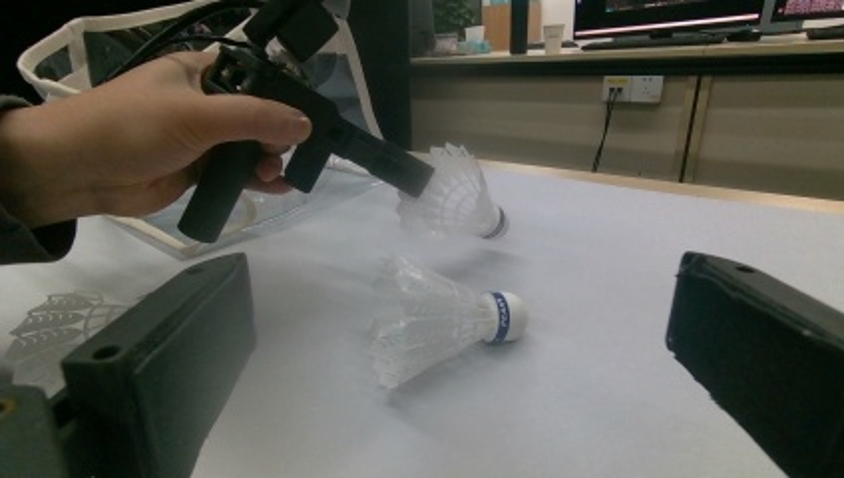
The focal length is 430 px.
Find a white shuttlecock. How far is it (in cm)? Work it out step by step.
Pixel: (452, 212)
Edge pixels: (452, 236), (455, 147)
Apparent span = √((455 − 452)² + (236 − 147)²) = 89 px
Physical span ≈ 5.9 cm
Distance from the camera = focal length × physical span ÷ apparent span = 430 × 5.9 ÷ 89 = 28.5 cm
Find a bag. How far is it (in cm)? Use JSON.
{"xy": [68, 62], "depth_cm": 35.3}
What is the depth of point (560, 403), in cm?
18.7
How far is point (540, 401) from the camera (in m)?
0.190
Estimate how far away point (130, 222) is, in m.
0.409
